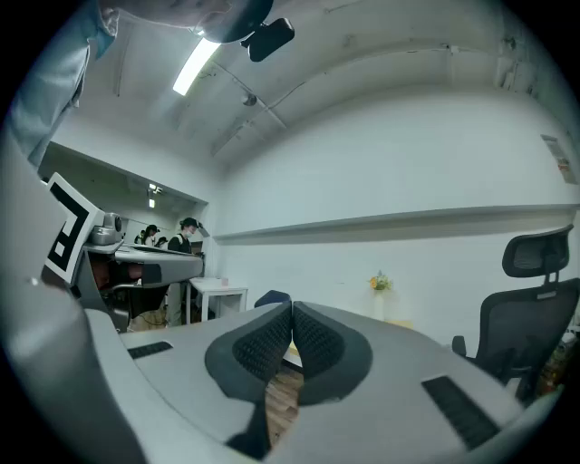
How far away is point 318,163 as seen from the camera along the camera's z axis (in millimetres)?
1467

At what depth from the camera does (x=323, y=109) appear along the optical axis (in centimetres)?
166.3

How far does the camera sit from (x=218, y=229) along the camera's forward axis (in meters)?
2.404

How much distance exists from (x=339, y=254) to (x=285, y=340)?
4.191 feet

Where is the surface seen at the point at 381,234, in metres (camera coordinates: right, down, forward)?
(0.807, 0.019, 1.111)

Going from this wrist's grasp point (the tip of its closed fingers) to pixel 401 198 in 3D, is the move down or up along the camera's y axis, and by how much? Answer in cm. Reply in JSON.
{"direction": "up", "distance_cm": 31.9}

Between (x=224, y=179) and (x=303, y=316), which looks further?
(x=224, y=179)

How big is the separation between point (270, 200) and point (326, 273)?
112.9 cm

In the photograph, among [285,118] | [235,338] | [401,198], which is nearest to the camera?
[235,338]

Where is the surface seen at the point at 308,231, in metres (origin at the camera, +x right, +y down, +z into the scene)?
(0.189, -0.007, 1.550)

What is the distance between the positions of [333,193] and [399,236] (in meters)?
0.714

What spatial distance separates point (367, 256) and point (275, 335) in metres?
1.253

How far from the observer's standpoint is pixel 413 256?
90.0 centimetres

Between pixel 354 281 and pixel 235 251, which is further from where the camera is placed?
pixel 235 251

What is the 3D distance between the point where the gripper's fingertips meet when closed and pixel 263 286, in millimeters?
1725

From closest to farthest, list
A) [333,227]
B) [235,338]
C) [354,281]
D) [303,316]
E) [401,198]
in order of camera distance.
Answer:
1. [235,338]
2. [303,316]
3. [401,198]
4. [354,281]
5. [333,227]

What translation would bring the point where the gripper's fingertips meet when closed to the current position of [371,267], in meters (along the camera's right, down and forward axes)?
(0.697, 0.259, 0.970)

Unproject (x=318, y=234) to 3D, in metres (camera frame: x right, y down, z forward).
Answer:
(0.288, 0.023, 1.466)

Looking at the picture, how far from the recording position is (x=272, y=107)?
1.694m

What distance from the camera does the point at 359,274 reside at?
1115mm

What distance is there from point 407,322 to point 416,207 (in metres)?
0.903

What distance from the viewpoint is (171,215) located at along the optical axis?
9.151 feet

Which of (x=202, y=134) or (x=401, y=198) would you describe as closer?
(x=401, y=198)

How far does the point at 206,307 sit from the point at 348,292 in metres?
1.606

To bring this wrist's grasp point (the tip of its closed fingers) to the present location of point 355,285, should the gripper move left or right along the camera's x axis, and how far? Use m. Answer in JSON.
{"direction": "right", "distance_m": 0.570}

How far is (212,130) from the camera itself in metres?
2.290

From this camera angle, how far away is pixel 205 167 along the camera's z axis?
267.7 cm
